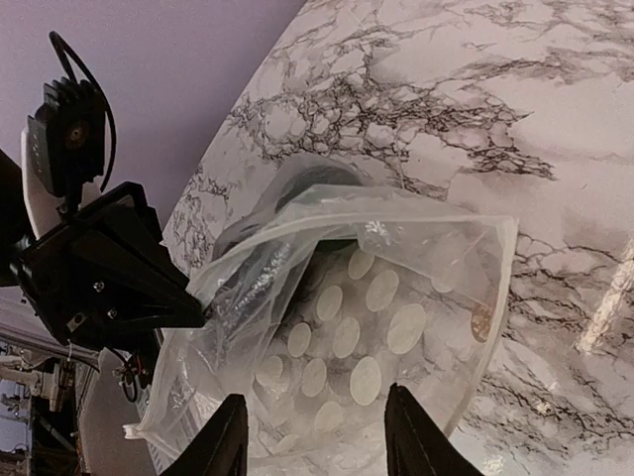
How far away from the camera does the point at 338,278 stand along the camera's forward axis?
27.6cm

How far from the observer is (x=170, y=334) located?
171 mm

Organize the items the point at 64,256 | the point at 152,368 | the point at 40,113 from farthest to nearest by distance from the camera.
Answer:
the point at 152,368
the point at 64,256
the point at 40,113

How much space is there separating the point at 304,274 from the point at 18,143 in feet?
1.931

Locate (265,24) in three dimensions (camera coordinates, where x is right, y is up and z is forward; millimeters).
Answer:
(-91, 448, 630)

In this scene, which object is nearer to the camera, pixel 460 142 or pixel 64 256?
pixel 64 256

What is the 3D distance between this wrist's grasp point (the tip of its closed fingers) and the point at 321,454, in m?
0.172

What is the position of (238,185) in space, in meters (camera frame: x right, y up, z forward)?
(-0.096, 0.067, 0.456)

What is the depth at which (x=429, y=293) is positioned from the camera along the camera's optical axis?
0.710ft

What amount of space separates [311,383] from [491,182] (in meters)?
0.202

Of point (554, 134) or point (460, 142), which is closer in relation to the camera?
point (554, 134)

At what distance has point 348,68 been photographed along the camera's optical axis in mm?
378

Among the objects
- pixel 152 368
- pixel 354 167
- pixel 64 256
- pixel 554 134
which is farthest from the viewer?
pixel 152 368

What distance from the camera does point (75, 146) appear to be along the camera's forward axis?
13.1 cm

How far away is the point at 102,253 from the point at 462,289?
0.685 feet

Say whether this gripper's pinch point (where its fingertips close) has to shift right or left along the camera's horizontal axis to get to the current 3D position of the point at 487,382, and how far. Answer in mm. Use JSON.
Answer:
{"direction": "right", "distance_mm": 103}

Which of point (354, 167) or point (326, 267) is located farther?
point (354, 167)

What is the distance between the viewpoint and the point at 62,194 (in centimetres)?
13.9

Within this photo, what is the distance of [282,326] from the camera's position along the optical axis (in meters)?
0.300

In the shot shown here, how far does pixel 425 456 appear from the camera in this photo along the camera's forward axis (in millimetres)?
60

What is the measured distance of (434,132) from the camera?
25.9 cm

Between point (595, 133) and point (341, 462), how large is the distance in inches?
11.29

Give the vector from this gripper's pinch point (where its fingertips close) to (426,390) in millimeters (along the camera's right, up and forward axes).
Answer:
(73, -45, 99)

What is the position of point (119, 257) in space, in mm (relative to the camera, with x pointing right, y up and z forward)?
(-94, -11, 153)

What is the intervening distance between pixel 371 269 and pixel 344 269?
0.027 meters

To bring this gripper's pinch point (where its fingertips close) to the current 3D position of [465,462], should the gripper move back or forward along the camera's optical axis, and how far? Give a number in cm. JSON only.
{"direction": "back", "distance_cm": 3.7}

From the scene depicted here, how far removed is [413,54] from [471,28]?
0.067 m
